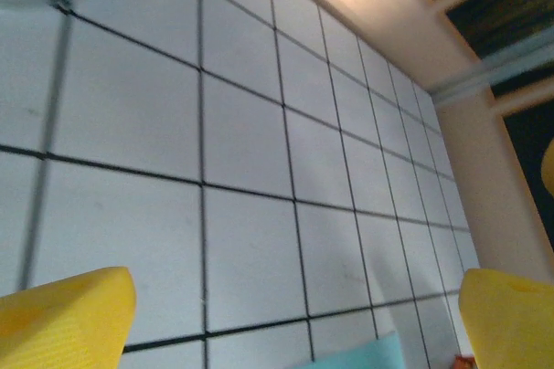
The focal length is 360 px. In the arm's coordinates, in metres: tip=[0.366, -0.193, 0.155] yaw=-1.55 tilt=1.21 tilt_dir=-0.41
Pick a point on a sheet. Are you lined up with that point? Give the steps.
Sheet: pixel (366, 358)
Going straight down, the gripper lands at: (76, 326)
Offset right in the picture ≈ 0.257 m
Offset up in the picture ≈ -0.006 m
Picture right, in the arm's axes = (cos(yaw), sin(yaw)) = (cos(-1.55), sin(-1.55)) = (0.021, -1.000)
Picture up, in the arm's axes = (-sin(yaw), cos(yaw)) = (1.000, 0.021)
Move = offset right × picture right + offset up × picture up = 0.257 × (0.021, -1.000) + (-0.006) × (1.000, 0.021) = (-0.001, -0.257) m
New position = tip + move = (0.366, -0.193) + (-0.001, -0.257) = (0.365, -0.450) m
Distance to move = √((-0.001)² + (-0.257)²) = 0.257 m
Lined up (within 0.02 m)? 0.257 ≥ 0.02, so no
